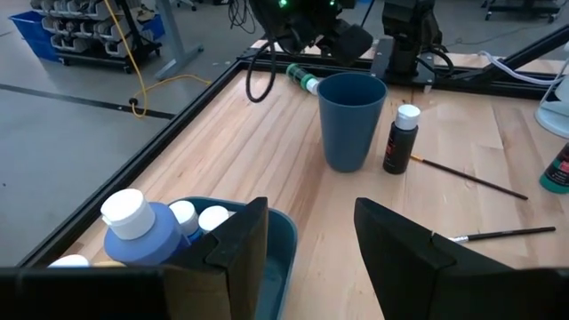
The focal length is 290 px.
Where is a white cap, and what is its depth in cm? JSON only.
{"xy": [129, 216], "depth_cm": 18.0}
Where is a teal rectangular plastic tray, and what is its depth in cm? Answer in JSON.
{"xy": [281, 236], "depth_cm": 28.8}
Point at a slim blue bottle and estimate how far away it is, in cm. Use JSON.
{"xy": [145, 238], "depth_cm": 19.3}
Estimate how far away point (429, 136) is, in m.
0.469
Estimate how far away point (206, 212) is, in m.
0.256
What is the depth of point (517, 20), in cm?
300.2
